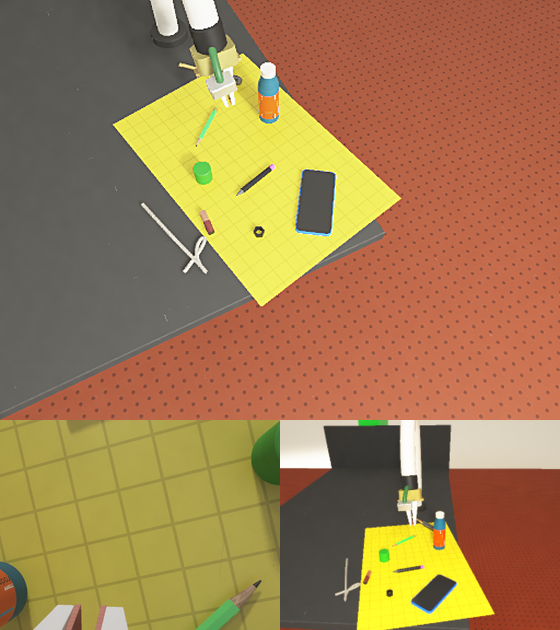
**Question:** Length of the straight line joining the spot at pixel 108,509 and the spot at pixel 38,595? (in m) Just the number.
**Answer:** 0.078

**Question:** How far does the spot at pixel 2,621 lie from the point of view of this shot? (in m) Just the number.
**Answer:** 0.155

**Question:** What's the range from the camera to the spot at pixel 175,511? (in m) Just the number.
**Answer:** 0.175

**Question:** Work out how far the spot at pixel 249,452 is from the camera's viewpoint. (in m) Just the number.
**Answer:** 0.172

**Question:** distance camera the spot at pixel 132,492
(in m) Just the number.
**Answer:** 0.177

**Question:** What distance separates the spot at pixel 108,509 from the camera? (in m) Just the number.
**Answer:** 0.178

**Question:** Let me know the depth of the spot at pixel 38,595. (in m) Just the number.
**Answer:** 0.181

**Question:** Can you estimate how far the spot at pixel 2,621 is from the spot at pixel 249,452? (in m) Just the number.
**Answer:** 0.185

